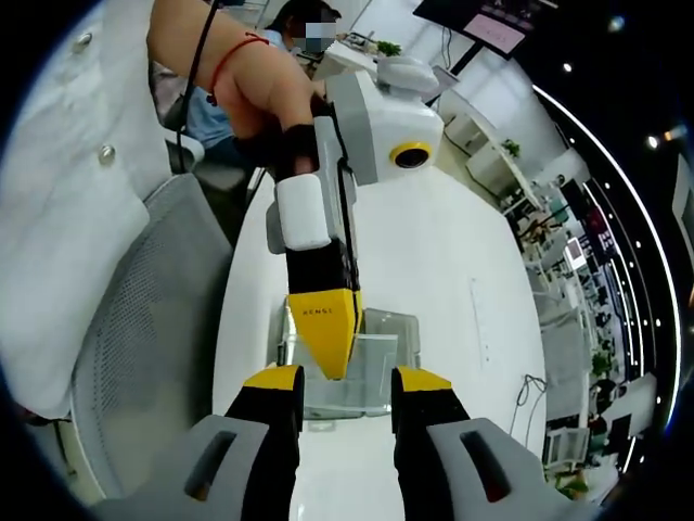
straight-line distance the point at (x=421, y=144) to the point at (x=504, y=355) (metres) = 0.676
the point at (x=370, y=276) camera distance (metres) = 0.417
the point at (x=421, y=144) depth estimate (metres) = 0.119
